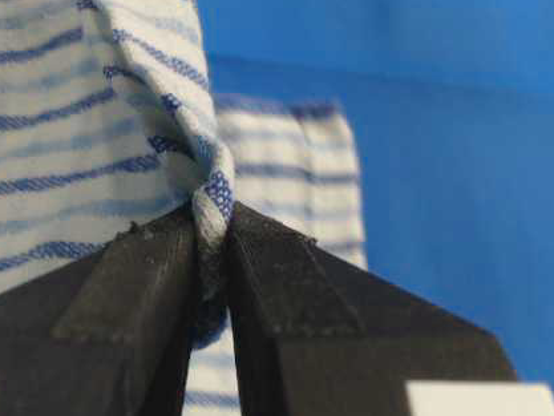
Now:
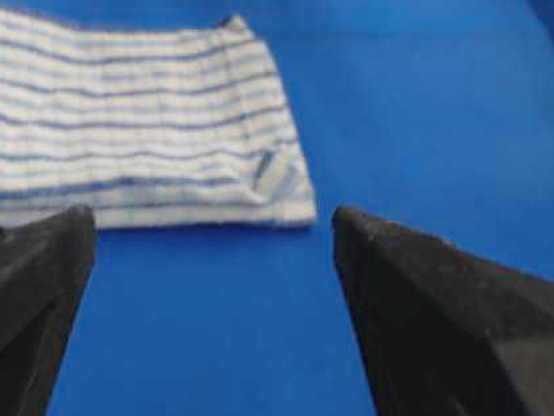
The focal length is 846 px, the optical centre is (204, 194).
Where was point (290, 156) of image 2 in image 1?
hidden
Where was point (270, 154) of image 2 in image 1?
hidden
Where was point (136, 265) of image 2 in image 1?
out of view
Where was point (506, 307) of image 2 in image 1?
on the gripper
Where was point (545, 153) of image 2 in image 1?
out of view
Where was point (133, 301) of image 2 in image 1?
out of view
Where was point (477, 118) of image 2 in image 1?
out of view
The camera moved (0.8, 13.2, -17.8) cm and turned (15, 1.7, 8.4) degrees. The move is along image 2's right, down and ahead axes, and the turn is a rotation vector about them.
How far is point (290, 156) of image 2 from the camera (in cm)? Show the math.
Match in image 1: hidden, so can't triangulate
Estimated depth ≈ 41.6 cm
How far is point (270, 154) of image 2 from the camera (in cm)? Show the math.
Match in image 1: hidden, so can't triangulate
Estimated depth ≈ 40.0 cm
